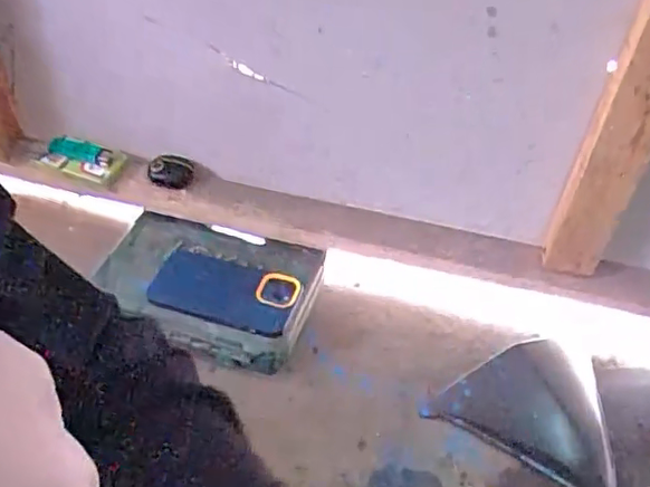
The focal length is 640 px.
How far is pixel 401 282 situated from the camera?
0.81 m

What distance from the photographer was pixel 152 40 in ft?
2.53

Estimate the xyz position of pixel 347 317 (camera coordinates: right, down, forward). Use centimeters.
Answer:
(2.9, 9.4, 81.3)

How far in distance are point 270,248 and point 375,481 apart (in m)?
0.31

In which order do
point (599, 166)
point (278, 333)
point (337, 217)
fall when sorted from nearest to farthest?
point (599, 166) < point (278, 333) < point (337, 217)

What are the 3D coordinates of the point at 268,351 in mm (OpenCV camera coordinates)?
(-63, 122, 727)

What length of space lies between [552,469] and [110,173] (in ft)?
2.06

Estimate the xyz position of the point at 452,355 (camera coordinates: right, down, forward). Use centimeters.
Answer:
(16.2, 14.2, 80.0)

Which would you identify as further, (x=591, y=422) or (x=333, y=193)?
(x=333, y=193)

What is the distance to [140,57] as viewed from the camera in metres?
0.81

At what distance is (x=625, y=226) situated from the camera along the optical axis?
2.560 ft

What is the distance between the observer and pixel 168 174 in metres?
0.81

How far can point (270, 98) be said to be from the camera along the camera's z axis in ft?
2.48

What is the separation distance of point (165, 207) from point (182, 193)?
3.7 cm

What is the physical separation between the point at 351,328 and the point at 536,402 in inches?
9.33

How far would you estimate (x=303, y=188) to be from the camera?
85.2 centimetres

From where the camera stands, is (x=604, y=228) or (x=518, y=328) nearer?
(x=604, y=228)

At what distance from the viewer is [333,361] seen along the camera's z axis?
2.495 ft

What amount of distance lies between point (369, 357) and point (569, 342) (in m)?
0.26

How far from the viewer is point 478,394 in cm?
71.2

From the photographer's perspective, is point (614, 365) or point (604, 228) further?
point (614, 365)

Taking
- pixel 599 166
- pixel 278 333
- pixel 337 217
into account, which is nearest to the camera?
pixel 599 166

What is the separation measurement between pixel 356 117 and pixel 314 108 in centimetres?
5.0
